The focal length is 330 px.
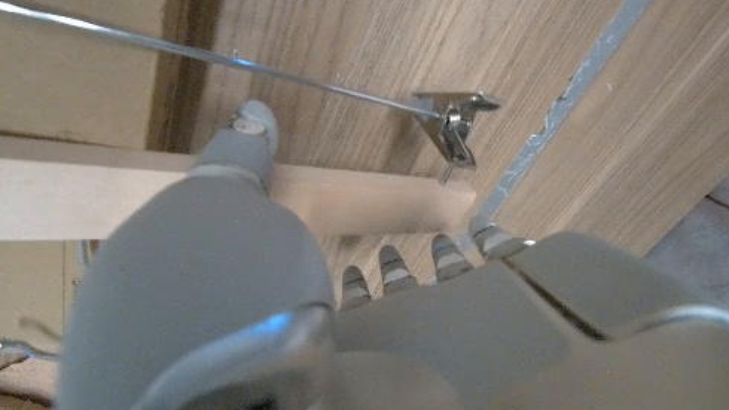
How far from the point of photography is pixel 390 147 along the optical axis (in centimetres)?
22.1

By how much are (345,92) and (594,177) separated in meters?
0.243

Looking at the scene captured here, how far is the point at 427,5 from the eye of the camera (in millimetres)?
179

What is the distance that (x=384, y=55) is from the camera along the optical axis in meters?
0.187

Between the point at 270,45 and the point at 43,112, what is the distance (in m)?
0.097

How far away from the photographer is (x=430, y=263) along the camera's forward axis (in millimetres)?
285

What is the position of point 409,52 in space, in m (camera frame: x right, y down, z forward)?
(0.026, -0.080, 0.190)

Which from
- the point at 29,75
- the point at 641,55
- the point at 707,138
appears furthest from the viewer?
the point at 707,138

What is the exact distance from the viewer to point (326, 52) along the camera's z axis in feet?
0.581

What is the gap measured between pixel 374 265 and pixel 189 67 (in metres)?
0.182

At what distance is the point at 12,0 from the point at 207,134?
0.096 meters

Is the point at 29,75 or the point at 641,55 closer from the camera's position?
the point at 29,75

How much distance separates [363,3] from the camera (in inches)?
6.69

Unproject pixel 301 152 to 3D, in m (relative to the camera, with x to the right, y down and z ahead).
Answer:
(-0.039, -0.030, 0.203)

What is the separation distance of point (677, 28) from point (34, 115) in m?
0.360

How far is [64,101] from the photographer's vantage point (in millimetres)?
101

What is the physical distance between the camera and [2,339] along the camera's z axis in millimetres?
139

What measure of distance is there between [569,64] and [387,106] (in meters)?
0.131

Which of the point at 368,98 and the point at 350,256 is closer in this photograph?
the point at 368,98

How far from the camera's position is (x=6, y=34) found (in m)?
0.090

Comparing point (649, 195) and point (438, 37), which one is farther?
point (649, 195)

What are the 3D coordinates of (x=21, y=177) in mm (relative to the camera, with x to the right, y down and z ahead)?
(-103, -8, 98)

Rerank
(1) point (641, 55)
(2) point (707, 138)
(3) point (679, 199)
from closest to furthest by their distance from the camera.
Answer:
(1) point (641, 55)
(2) point (707, 138)
(3) point (679, 199)
